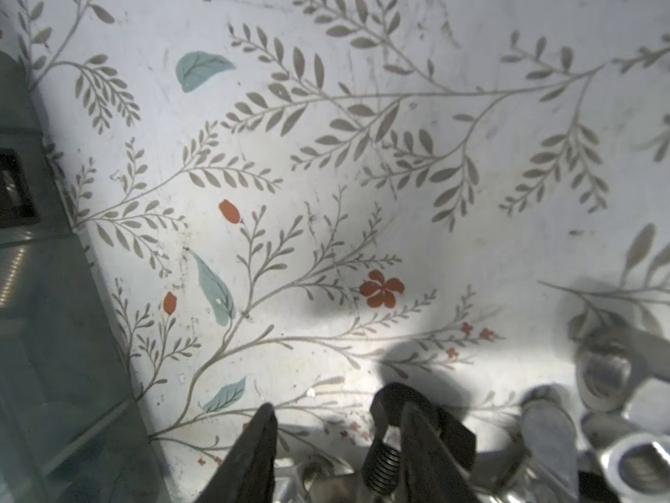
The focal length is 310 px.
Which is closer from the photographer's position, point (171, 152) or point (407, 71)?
point (407, 71)

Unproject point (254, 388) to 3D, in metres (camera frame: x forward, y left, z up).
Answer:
(0.135, 0.035, -0.055)

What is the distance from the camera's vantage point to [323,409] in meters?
0.129

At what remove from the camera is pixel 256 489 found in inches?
2.65

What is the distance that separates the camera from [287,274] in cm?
11.9

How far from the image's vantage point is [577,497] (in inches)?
3.82

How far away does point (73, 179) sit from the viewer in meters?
0.134

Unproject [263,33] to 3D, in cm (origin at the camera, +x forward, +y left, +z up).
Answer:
(10.2, 2.4, 6.8)

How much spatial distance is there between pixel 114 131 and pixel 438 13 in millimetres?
126

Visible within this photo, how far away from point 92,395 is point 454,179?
0.536ft

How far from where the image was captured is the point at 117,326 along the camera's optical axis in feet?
0.481

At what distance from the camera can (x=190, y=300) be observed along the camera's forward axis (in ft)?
0.437

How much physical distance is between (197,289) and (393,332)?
82 millimetres

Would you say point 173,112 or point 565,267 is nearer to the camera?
point 565,267

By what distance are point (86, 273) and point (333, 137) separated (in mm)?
122

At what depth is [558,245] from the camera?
95 millimetres

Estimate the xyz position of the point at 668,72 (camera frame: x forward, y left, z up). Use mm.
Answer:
(79, -89, 44)

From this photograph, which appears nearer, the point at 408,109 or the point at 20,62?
the point at 408,109

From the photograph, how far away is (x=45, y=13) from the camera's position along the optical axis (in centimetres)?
11.9

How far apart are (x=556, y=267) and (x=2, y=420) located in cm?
18.5

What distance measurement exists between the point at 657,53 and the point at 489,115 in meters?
0.042
